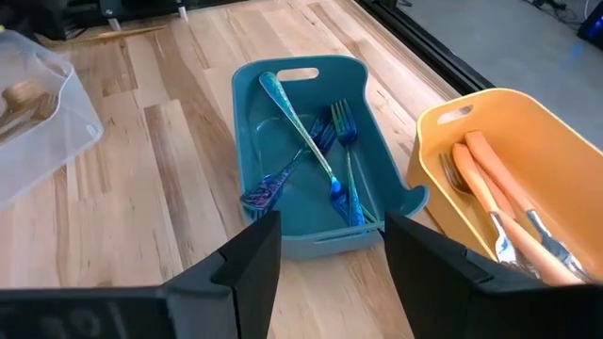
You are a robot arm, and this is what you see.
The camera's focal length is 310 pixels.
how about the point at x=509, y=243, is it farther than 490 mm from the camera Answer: no
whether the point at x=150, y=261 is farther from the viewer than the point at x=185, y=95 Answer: no
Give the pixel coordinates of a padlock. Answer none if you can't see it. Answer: none
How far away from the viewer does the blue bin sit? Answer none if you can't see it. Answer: It's 331 mm away.
